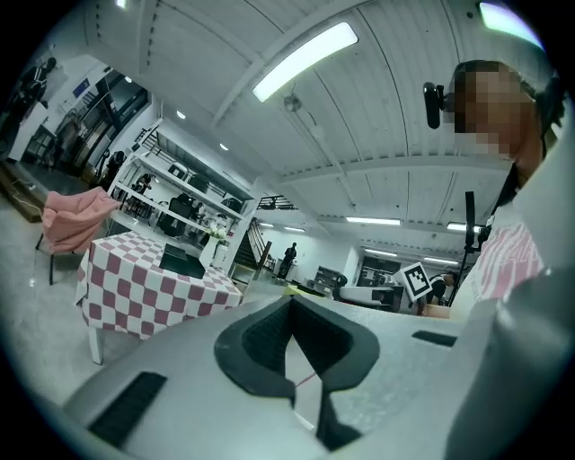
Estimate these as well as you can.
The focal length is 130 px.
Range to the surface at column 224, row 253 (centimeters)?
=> 108 cm
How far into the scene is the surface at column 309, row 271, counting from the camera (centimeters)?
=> 519 cm
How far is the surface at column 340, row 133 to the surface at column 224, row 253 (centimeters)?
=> 214 cm
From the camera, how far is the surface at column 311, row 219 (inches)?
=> 180 in
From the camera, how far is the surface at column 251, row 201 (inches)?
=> 105 in
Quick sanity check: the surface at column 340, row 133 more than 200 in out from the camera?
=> no
